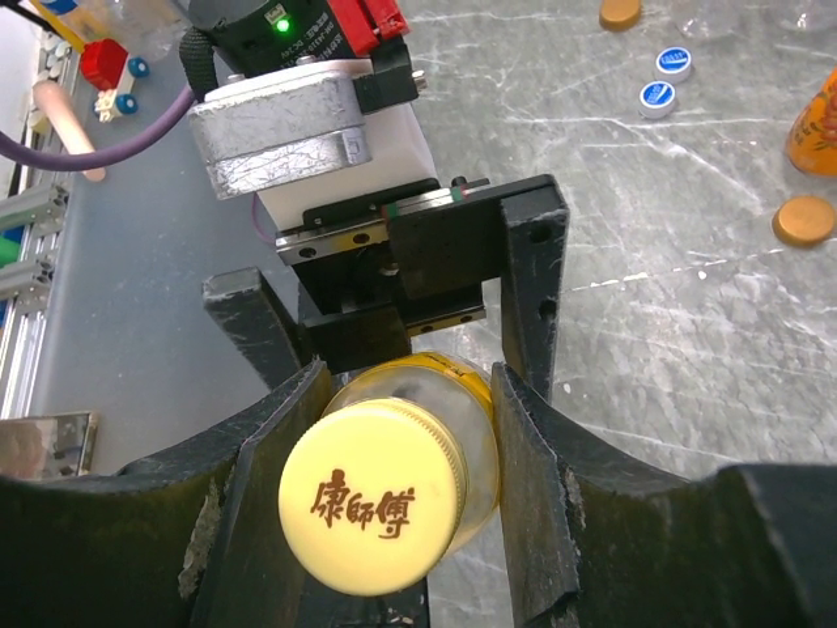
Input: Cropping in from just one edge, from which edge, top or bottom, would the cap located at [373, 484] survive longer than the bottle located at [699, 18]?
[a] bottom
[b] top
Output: [b] top
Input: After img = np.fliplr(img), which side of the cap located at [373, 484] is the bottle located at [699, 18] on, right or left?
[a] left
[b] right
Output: [a] left
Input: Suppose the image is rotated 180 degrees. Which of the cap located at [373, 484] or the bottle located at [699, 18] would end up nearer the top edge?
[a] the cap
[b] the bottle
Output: [a] the cap
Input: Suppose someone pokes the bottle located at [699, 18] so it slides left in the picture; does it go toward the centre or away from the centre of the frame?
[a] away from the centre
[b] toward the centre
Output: [b] toward the centre
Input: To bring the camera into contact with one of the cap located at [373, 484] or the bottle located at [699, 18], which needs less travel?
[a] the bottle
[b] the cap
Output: [b] the cap
